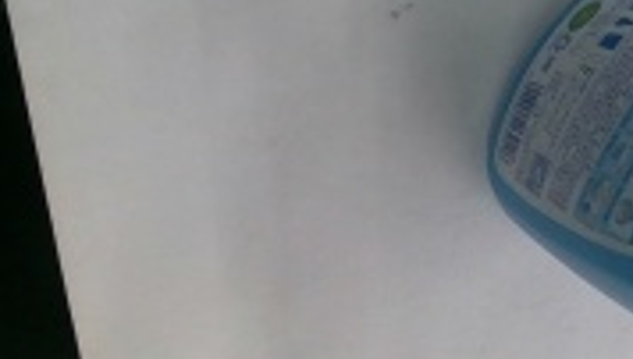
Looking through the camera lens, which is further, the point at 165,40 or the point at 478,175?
the point at 478,175

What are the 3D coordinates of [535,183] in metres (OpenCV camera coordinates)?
(0.058, 0.001, 0.221)

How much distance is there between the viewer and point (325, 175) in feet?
0.841

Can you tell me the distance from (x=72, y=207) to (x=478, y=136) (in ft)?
0.441

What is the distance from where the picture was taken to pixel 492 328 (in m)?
0.277

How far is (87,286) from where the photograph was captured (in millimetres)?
256

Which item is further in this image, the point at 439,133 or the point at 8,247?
the point at 8,247

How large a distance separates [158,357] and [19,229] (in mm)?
116

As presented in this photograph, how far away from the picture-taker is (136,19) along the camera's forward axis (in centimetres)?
23.7

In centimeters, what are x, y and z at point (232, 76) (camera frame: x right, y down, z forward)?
(-2.7, -3.3, 24.5)

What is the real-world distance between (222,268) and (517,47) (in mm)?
118

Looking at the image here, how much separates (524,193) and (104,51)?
0.132m

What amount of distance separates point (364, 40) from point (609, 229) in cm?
9.7

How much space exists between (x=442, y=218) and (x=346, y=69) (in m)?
0.060

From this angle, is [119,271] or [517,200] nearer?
[517,200]

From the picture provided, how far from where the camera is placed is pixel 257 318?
0.872 feet

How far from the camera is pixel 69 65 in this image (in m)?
0.238

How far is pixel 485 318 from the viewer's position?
27.5 centimetres

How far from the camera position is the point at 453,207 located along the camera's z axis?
0.264 m

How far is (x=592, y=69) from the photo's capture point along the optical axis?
8.40 inches

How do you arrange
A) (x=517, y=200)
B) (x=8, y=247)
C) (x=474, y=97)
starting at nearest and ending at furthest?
(x=517, y=200), (x=474, y=97), (x=8, y=247)

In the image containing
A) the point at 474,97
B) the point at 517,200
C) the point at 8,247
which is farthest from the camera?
the point at 8,247

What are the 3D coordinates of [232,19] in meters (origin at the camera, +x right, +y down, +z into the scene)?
(-0.027, -0.050, 0.241)
